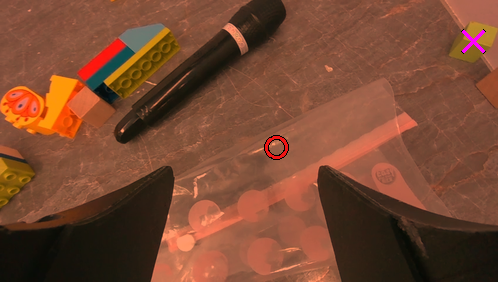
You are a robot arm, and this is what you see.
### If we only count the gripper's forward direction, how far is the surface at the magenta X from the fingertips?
approx. 14.7 centimeters

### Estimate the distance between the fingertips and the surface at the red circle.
approx. 11.6 centimeters

